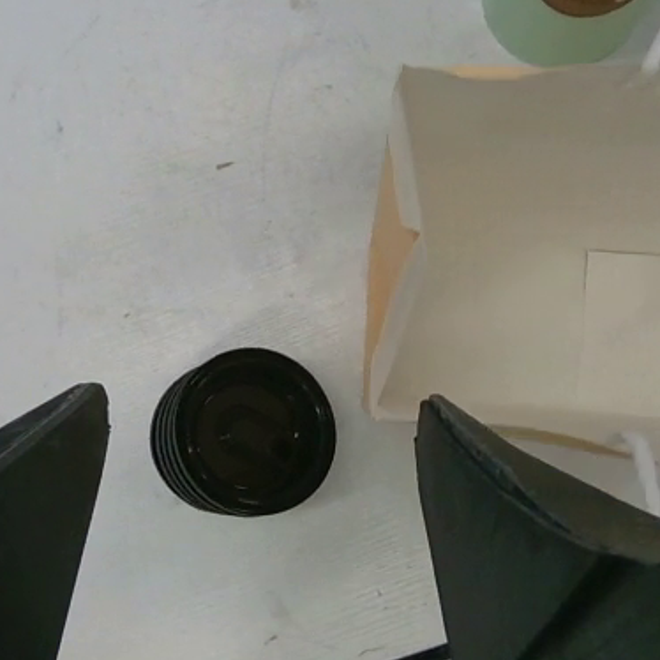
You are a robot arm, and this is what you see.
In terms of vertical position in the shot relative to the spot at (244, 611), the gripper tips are further up.
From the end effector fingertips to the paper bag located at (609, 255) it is 38.1 centimetres.
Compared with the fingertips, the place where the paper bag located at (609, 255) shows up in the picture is higher.
